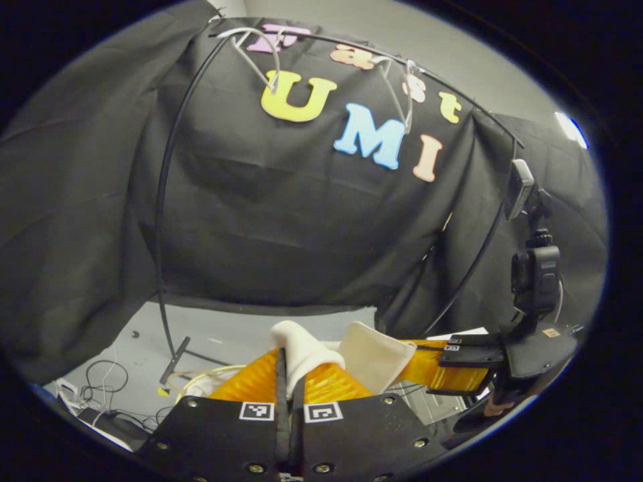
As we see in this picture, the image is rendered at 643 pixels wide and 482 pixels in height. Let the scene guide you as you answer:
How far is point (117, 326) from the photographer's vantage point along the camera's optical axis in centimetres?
63.9

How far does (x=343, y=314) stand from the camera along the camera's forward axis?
153.6 centimetres

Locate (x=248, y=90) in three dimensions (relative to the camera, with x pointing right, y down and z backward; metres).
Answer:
(-0.284, -0.758, -0.670)

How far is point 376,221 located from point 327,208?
296 millimetres

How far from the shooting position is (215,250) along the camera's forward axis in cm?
97.1

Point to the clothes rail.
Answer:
(311, 39)

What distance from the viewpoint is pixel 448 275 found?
1.12m

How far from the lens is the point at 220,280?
3.496ft

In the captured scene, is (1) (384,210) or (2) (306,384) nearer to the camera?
(2) (306,384)

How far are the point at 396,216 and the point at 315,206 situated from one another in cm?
47.7

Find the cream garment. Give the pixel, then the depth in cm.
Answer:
[303, 345], 12.5 cm

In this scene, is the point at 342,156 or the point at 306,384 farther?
the point at 342,156

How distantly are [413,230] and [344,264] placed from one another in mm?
481

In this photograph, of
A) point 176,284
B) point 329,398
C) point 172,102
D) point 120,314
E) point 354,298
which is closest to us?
point 329,398

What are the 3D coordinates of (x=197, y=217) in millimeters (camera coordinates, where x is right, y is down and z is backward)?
(-568, -126, -866)

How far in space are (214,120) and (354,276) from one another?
4.094ft

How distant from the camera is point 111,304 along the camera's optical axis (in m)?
0.62

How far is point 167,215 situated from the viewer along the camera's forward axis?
0.80 m

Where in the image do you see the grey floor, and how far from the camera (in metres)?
[236,329], 1.073 metres

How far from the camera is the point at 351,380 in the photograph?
92mm
